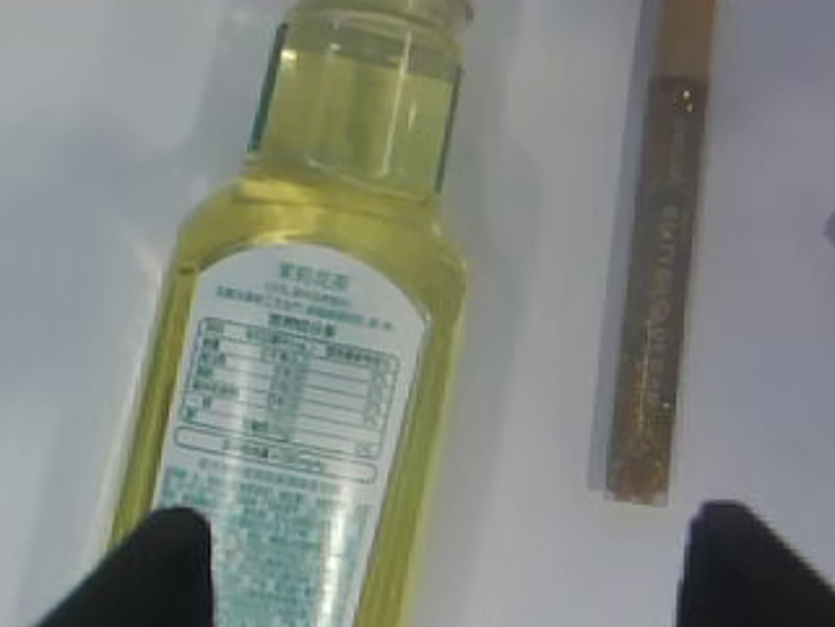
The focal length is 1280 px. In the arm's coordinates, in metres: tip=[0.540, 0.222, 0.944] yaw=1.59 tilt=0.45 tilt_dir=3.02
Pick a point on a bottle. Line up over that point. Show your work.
Bottle: pixel (305, 344)
Spot straight below the gripper: (397, 477)
Offset right in the picture ≈ -0.017 m
Offset up in the picture ≈ 0.024 m
Picture right, in the arm's axes = (cos(yaw), sin(yaw)) = (cos(1.59), sin(1.59)) = (-0.019, 1.000)
Picture up, in the arm's axes = (-sin(yaw), cos(yaw)) = (-1.000, -0.019)
Move = offset right · picture right + offset up · picture up = -0.017 · (-0.019, 1.000) + 0.024 · (-1.000, -0.019) = (-0.024, -0.017) m
New position = tip + move = (0.540, 0.222) + (-0.024, -0.017) = (0.516, 0.205) m
Length of the move = √((-0.024)² + (-0.017)²) = 0.029 m
Already lined up (within 0.02 m)? 0.029 ≥ 0.02, so no
